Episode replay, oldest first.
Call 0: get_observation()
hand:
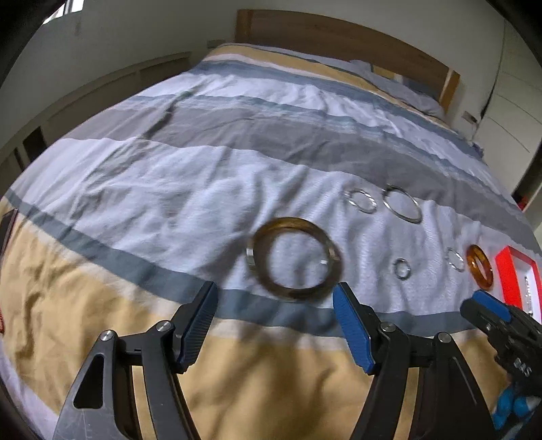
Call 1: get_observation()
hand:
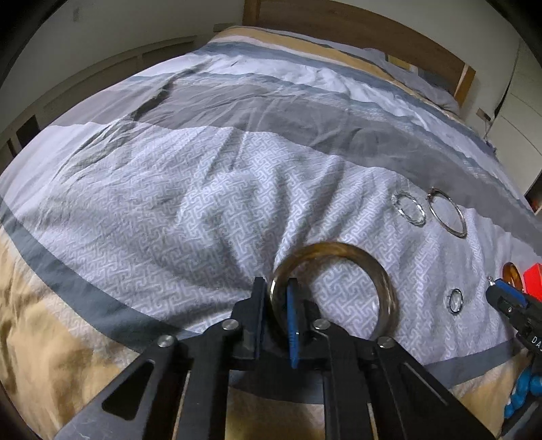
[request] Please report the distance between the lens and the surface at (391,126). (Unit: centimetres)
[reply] Approximately 28.0 cm.
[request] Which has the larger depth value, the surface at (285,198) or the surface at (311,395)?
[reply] The surface at (285,198).
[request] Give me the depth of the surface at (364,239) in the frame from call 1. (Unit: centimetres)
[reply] Approximately 13.4 cm.
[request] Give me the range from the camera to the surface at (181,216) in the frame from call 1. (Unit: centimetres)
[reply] Approximately 12.5 cm.
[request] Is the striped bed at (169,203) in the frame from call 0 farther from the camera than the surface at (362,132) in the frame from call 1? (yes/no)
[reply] No.
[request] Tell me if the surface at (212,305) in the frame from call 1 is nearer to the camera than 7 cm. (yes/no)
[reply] No.
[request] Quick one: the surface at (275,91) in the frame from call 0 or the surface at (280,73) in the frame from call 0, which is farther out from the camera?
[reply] The surface at (280,73) in the frame from call 0.
